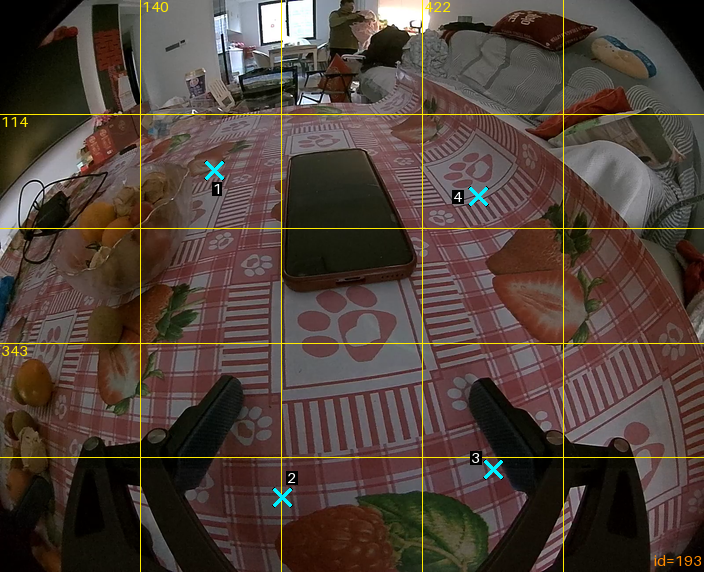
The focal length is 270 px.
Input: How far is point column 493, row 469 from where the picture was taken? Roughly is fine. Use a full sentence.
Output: The distance from the camera to point column 493, row 469 is 3 inches.
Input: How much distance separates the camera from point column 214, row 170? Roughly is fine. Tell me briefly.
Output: The depth of point column 214, row 170 is 9 inches.
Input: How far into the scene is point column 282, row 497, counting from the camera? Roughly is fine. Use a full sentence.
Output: Along the camera's viewing axis, point column 282, row 497 is 3 inches out.
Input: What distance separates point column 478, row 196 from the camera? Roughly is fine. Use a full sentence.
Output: Point column 478, row 196 lies at roughly 7 inches from the camera.
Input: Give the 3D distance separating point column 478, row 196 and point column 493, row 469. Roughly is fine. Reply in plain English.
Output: Straight-line distance, point column 478, row 196 to point column 493, row 469: 7 inches.
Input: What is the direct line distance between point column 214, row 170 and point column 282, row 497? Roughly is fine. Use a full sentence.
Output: The direct distance between point column 214, row 170 and point column 282, row 497 works out to 11 inches.
